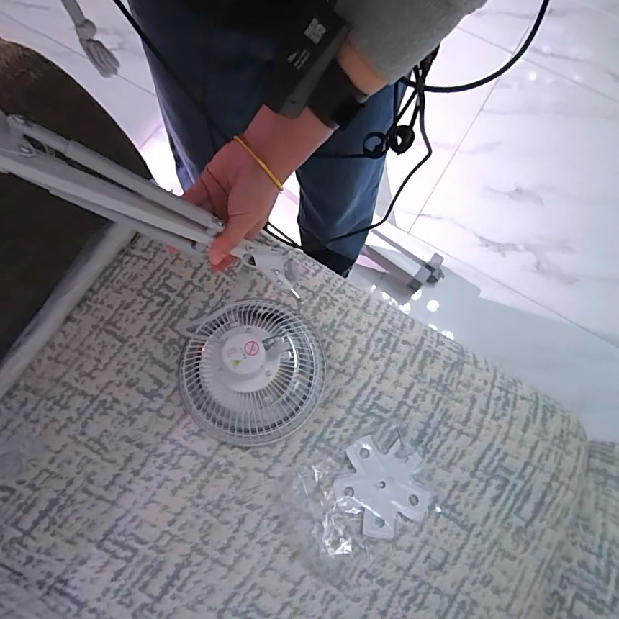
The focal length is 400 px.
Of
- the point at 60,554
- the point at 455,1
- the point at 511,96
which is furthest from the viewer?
the point at 511,96

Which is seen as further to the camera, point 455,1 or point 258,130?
point 258,130

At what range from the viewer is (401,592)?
481mm

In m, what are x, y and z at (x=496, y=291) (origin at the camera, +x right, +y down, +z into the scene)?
(0.520, -0.049, 1.117)

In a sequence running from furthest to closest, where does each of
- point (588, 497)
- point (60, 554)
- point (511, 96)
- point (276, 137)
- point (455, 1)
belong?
point (511, 96)
point (588, 497)
point (60, 554)
point (276, 137)
point (455, 1)

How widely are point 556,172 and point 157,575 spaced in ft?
4.746

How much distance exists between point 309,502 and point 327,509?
0.024 metres

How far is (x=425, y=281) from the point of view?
1037 mm

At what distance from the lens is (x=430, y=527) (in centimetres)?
50.4

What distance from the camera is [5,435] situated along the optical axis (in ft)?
1.726

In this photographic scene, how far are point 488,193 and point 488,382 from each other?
2.834ft

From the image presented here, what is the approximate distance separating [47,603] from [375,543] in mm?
389

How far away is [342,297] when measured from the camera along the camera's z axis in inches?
24.12

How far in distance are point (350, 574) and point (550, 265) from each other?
1016mm

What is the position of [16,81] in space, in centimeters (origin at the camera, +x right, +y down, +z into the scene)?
(-33.7, -26.2, 46.0)

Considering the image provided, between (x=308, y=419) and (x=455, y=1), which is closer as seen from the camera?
(x=455, y=1)

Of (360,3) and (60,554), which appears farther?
(60,554)

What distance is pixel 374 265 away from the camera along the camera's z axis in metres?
1.091

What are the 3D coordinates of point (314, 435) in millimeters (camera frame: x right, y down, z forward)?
(6, 167, 531)

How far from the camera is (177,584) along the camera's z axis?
0.473m

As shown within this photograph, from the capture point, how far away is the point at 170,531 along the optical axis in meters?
0.489

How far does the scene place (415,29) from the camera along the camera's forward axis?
269 mm

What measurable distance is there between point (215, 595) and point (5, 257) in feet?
1.564
